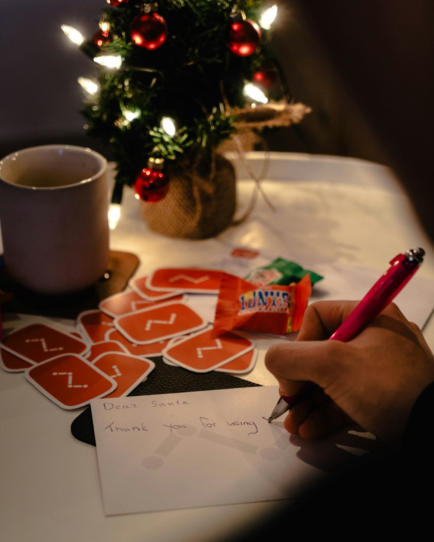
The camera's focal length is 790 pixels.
I want to know how far the leather coaster at (164, 385) is from the camera. [centimetres] Just the number.
58.4
In three-dimensional space, how far apart are the red bauble ornament at (151, 182) and the leather coaster at (164, 385), in centimetres? Just the number.
20.0
Looking at this photo, what's the depth of the pink pen at (366, 311), in centimetres? Just the number.
52.8
What depth would a depth sensor at the camera report for point (91, 419), in centimetres? Just the number.
55.4
Quick one: depth of the orange candy wrapper at (260, 305), in centimetres? Just the number.
64.4
